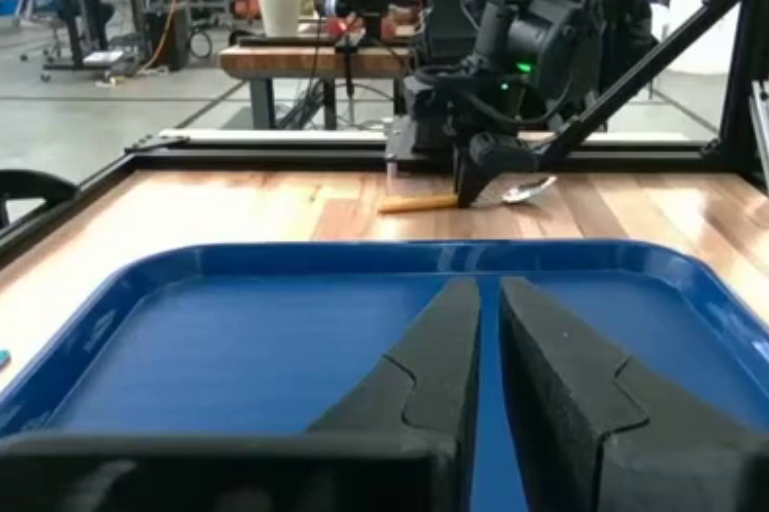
The tray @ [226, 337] is located 14.2 inches from the end effector's fingertips.
